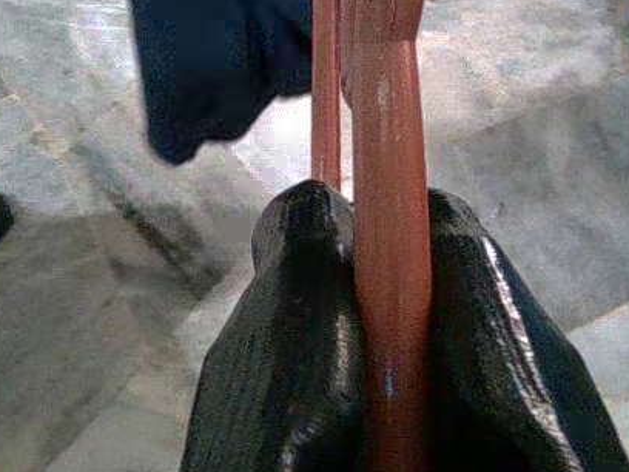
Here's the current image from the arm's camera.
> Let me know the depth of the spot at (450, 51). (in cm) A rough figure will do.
88 cm
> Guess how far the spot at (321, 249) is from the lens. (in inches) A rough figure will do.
3 in
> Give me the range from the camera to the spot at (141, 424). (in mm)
712 mm
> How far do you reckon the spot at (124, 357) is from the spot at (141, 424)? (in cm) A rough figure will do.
8 cm
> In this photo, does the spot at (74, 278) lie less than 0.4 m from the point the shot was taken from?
no
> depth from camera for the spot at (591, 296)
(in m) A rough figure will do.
0.83 m
